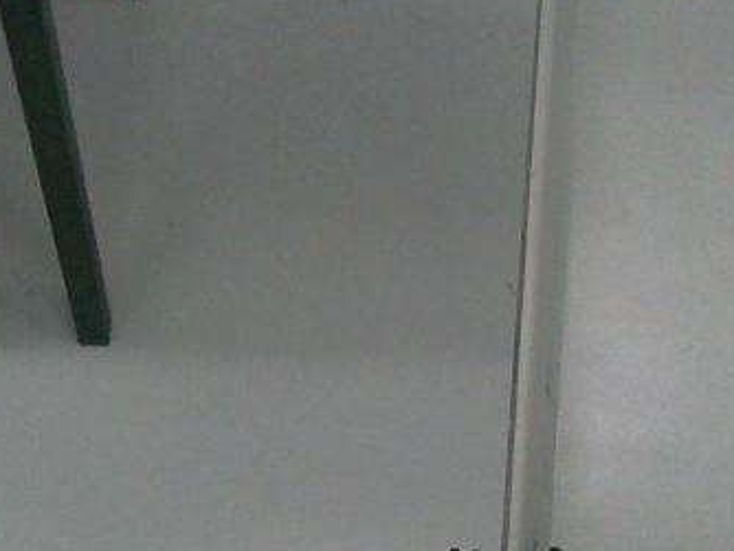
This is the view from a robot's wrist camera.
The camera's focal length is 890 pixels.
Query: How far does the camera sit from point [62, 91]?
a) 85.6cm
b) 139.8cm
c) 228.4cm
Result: a)
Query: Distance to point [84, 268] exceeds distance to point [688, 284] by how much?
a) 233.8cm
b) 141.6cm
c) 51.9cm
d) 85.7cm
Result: d)
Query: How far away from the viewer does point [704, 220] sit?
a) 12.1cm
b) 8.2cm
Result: a)
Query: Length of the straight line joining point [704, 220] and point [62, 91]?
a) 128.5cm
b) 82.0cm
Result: b)
